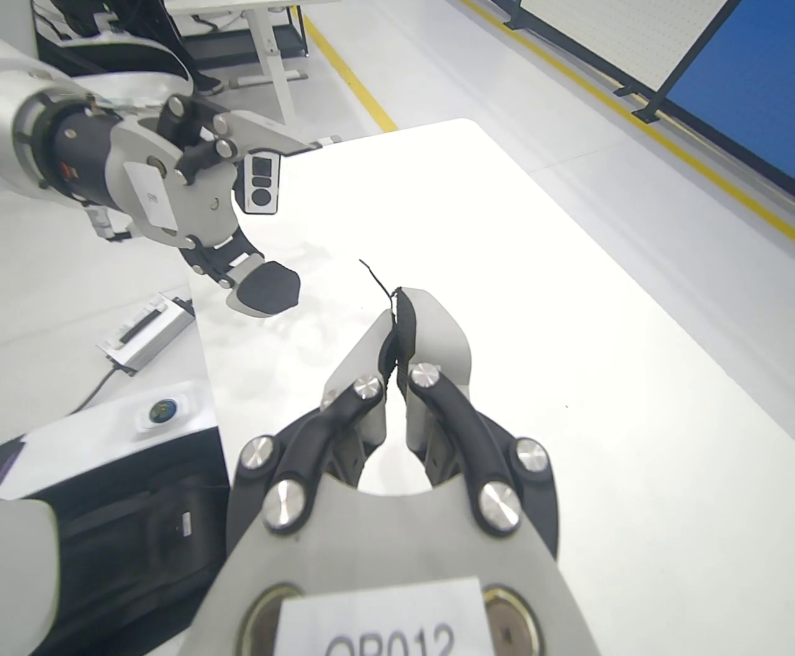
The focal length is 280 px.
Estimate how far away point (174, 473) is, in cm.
58.9
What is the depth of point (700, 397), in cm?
34.5
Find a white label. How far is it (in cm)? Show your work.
Pixel: (440, 618)
Edges: (279, 616), (486, 616)
Size in pixels = 486 - 279 = 207 px
Actual size ≈ 3.2 cm
Distance from the camera = focal length × actual size / size in pixels = 280 × 3.2 / 207 = 4.3 cm
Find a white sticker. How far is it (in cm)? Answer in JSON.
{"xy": [147, 183], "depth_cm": 16.5}
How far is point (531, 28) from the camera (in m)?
2.118
